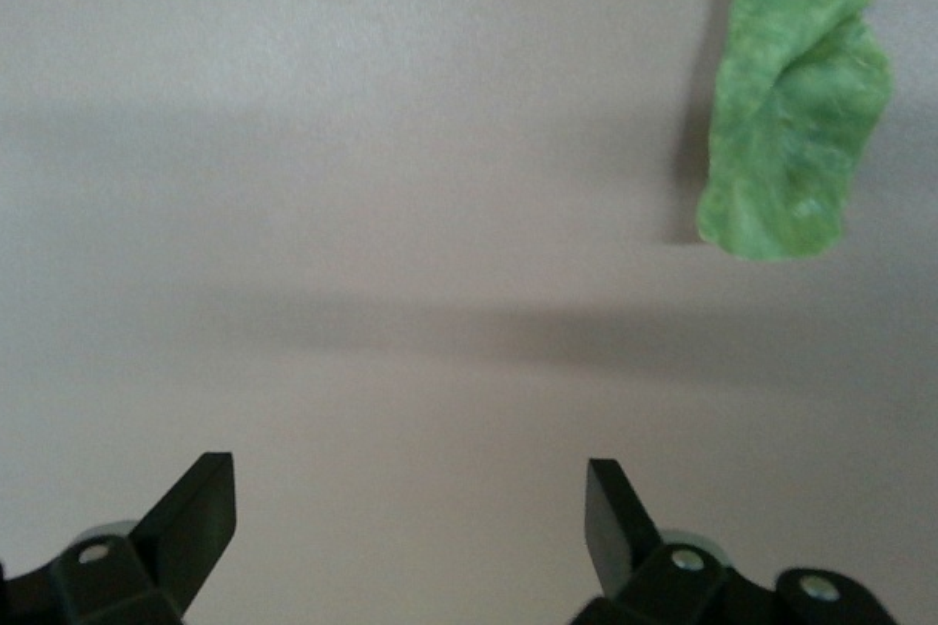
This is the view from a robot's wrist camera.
The crinkled green lettuce has a depth from the camera of 9.1 inches.
Measured left/right from the fingertips, the crinkled green lettuce sits 5.8 inches to the right.
In end-effector coordinates, the vertical delta from the gripper's pointing axis to the crinkled green lettuce is 4.9 inches up.
